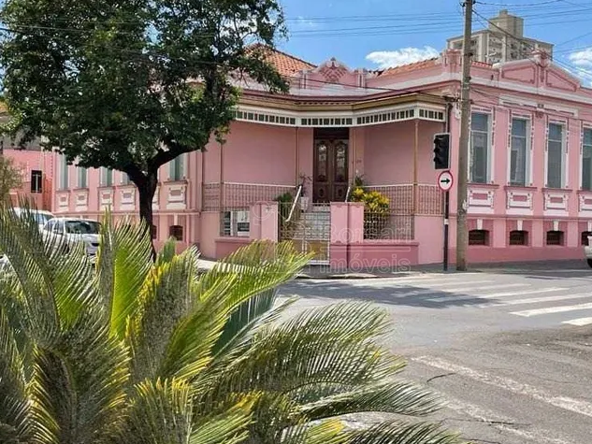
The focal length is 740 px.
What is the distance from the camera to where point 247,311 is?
363 cm

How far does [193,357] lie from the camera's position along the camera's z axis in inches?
119

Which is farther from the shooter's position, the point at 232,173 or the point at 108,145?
the point at 232,173

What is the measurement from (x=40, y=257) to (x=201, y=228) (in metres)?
22.2

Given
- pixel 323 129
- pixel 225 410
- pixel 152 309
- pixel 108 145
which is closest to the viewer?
pixel 225 410

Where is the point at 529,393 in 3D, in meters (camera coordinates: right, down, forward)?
(2.31, 1.69, 7.19)

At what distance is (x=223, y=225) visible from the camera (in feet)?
78.1

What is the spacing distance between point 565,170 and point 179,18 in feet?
52.7

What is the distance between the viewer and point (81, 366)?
2.69 m

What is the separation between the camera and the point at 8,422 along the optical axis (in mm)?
2917

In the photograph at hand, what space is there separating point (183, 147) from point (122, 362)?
1686 cm

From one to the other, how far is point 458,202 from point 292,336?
18.9 meters

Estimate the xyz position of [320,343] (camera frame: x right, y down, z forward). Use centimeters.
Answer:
(10, 52, 314)

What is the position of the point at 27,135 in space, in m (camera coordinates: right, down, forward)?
(-6.97, -2.26, 19.70)

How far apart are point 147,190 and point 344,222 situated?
560cm

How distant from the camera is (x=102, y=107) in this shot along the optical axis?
57.9ft

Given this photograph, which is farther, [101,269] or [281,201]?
[281,201]

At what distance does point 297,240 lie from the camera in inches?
859

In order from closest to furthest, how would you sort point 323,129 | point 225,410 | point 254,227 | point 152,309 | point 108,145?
point 225,410, point 152,309, point 108,145, point 254,227, point 323,129

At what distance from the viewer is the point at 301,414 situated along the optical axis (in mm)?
2893

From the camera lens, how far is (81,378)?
8.91ft

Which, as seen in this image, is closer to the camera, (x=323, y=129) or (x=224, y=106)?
(x=224, y=106)

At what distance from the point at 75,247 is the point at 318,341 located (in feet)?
3.81
